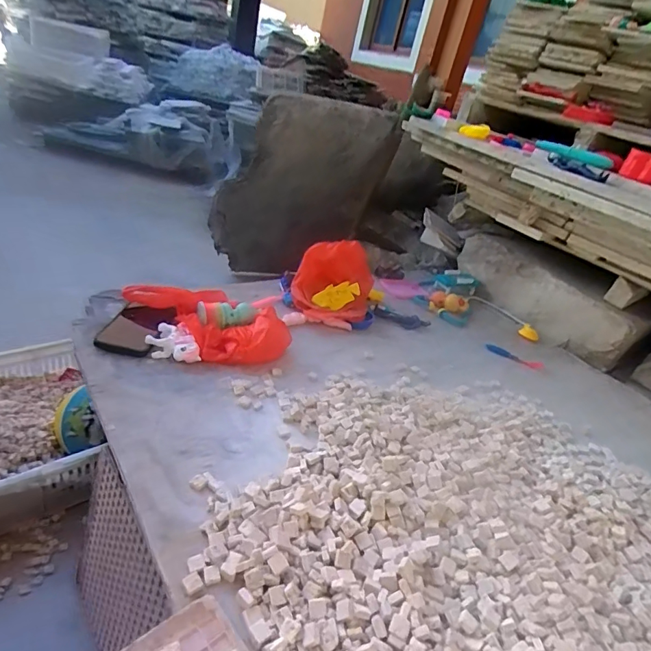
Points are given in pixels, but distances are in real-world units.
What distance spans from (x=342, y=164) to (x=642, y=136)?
0.792 metres

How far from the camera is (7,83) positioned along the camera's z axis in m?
2.085

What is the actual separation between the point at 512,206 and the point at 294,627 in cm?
100.7

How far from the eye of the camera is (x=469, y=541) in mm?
508

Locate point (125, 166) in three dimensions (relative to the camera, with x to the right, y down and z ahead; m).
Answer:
(-1.071, -0.851, 2.508)

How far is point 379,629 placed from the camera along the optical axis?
0.409 meters

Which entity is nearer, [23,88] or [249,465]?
[249,465]

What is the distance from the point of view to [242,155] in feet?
8.163

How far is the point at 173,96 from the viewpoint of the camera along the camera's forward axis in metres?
2.409

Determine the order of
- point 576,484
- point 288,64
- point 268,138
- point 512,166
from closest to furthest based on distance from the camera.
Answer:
point 576,484 < point 512,166 < point 268,138 < point 288,64

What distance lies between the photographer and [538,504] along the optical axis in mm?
581

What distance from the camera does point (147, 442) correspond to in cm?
59.2

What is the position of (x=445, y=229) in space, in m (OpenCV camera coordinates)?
(0.347, -0.276, 1.354)

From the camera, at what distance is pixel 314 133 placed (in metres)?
1.289

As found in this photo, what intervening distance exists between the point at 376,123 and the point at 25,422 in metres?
1.133

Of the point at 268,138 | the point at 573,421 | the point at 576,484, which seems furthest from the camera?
the point at 268,138

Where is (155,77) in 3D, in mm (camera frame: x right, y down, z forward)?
(-779, -1134, 2148)

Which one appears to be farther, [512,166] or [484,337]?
[484,337]

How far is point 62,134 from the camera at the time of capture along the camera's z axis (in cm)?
236.3

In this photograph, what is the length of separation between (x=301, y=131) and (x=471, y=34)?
1.233 m

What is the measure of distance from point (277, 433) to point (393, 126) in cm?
98.1

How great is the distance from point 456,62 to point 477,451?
6.235ft

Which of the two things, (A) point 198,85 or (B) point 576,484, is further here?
(A) point 198,85
